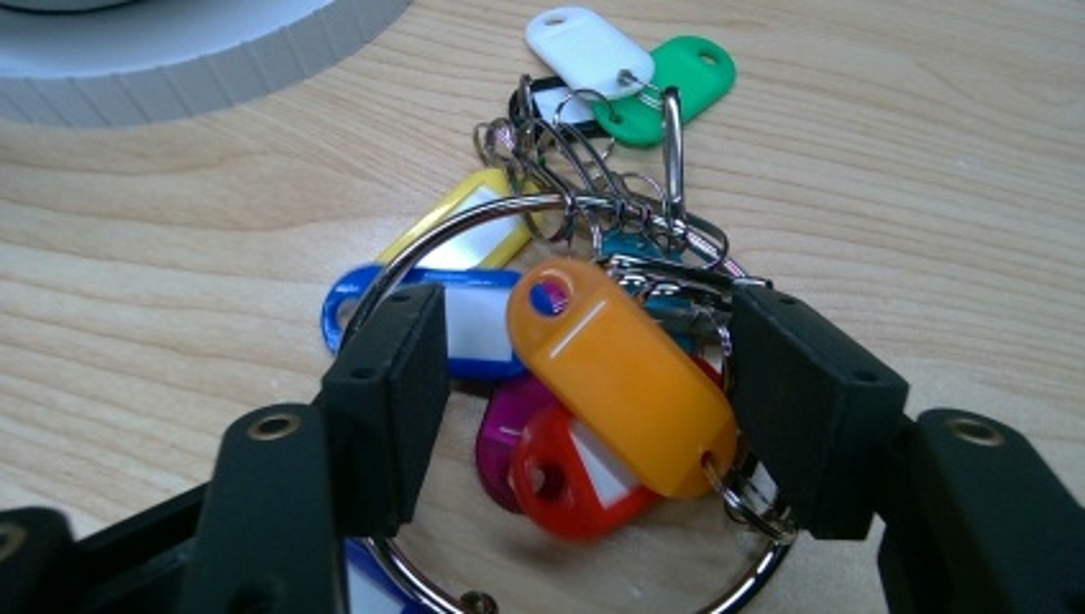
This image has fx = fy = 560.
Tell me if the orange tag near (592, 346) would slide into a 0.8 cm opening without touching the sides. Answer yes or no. no
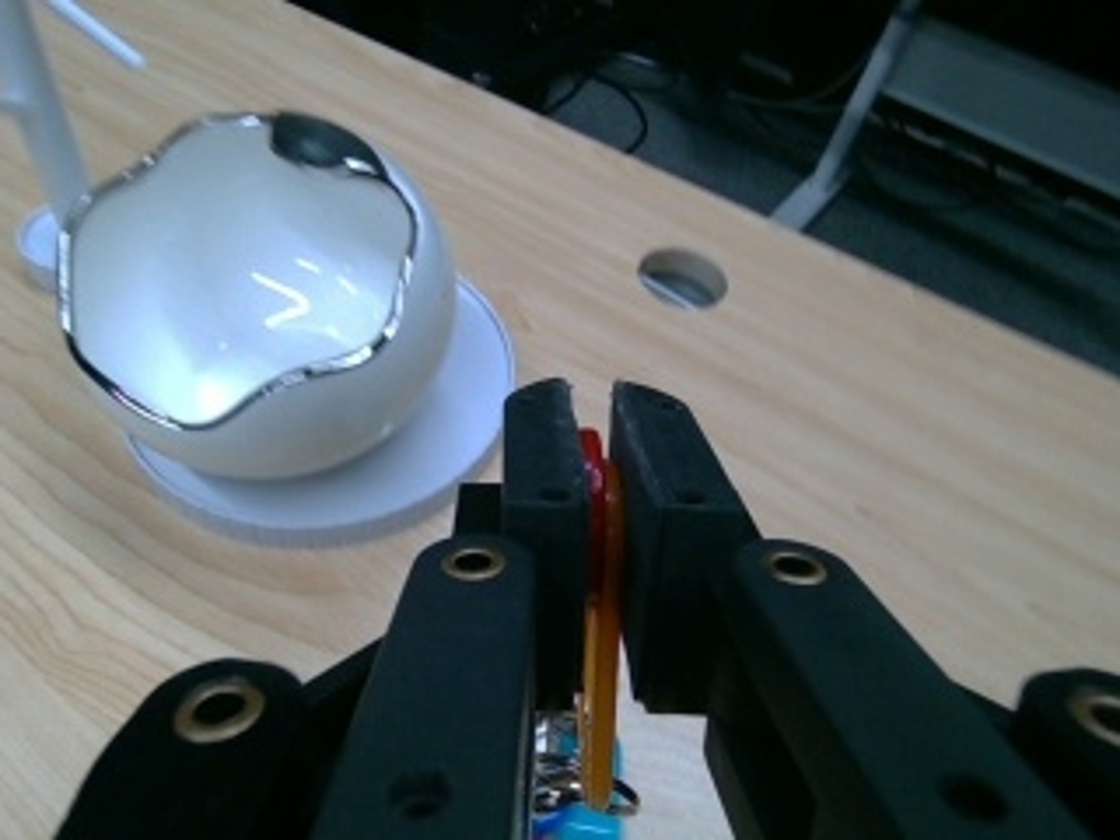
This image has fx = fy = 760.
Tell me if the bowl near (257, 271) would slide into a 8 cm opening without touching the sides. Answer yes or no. no
